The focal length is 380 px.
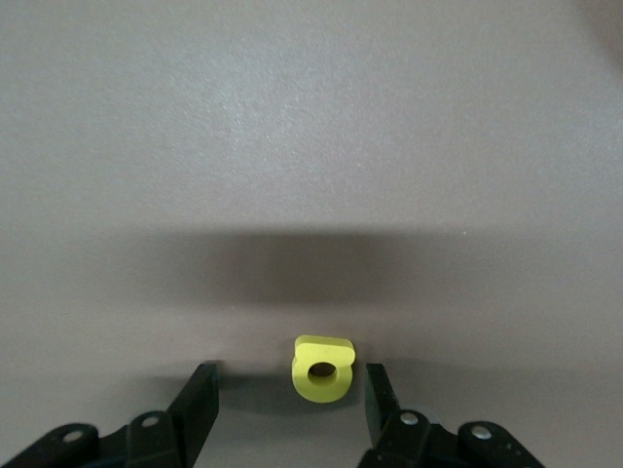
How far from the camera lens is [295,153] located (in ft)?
0.47

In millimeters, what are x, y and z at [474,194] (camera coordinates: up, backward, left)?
(17, -150, -64)

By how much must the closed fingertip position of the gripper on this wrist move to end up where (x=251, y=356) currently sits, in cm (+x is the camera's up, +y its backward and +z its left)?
(1.4, 0.9, 1.6)

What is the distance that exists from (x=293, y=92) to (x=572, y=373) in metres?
0.17

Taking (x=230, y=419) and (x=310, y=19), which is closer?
(x=310, y=19)

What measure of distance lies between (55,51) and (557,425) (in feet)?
0.83

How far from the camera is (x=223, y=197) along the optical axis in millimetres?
146

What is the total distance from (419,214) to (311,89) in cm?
6.4

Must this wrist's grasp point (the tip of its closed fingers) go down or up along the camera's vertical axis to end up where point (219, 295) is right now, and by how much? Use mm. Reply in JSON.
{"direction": "up", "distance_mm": 39}

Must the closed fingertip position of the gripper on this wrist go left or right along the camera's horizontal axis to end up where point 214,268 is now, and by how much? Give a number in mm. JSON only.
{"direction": "left", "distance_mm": 29}

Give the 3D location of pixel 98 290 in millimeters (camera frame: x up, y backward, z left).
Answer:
(-21, -149, 86)

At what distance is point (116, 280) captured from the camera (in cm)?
14.9

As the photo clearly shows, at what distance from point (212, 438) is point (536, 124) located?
0.606ft

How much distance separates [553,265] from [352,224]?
86 mm

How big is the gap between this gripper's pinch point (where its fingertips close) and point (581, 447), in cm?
13.3

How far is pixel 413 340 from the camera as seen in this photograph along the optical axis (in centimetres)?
15.7

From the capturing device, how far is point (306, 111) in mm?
143

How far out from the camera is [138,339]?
153mm

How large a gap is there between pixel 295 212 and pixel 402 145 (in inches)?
1.92

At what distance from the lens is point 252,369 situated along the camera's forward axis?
6.15 inches

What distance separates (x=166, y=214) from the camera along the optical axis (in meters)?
0.15

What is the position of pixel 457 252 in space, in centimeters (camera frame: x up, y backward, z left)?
(-0.6, -15.3, -5.8)

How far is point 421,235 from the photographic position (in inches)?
5.95
